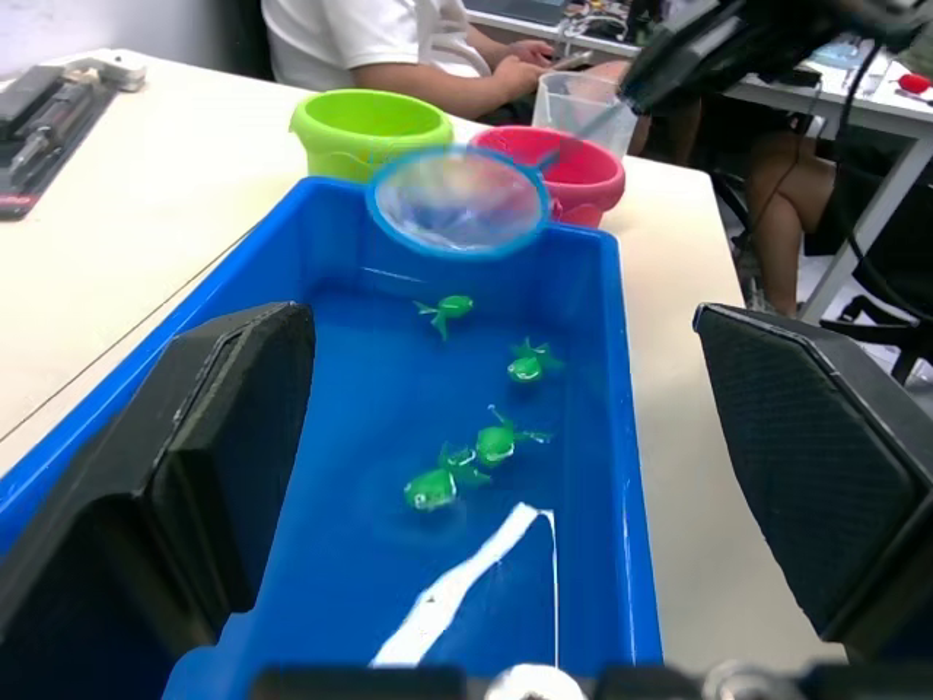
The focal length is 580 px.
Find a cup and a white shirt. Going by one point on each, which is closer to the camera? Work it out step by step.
Cup: at (394, 123), depth ≈ 46.8 cm
White shirt: at (318, 37), depth ≈ 85.6 cm
Depths: 46.8 < 85.6
Closer to the camera: cup
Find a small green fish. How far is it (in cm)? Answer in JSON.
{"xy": [452, 306], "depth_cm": 35.6}
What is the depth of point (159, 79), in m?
0.686
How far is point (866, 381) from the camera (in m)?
0.065
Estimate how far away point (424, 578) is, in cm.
22.6
